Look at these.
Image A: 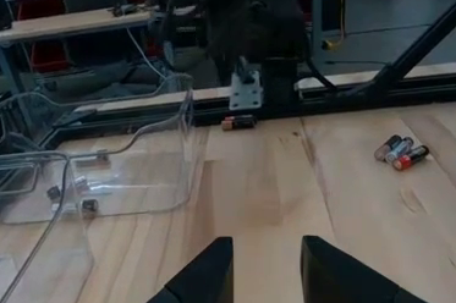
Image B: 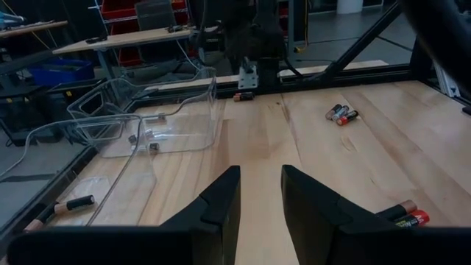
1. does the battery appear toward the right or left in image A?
Right.
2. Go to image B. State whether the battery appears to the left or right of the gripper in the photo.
Right.
